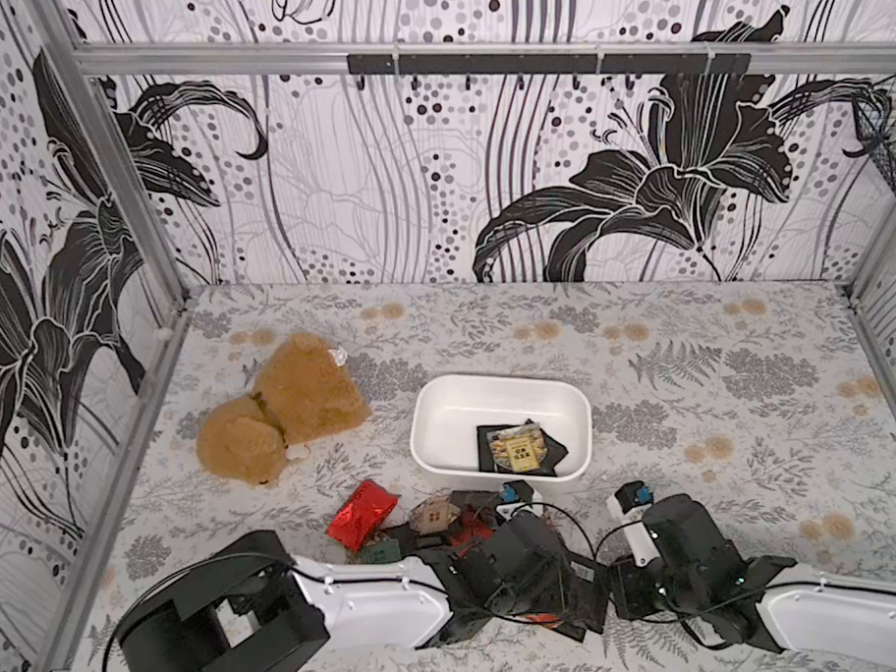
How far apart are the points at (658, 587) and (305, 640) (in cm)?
44.6
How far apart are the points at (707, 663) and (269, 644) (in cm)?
58.6
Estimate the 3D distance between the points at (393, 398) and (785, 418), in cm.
58.9
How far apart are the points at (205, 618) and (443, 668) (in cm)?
42.4
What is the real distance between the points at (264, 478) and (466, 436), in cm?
28.4
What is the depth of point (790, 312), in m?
1.203
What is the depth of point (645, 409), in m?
1.080
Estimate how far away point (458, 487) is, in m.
0.989
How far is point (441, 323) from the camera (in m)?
1.190
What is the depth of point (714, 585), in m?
0.704
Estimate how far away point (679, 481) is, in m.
1.000
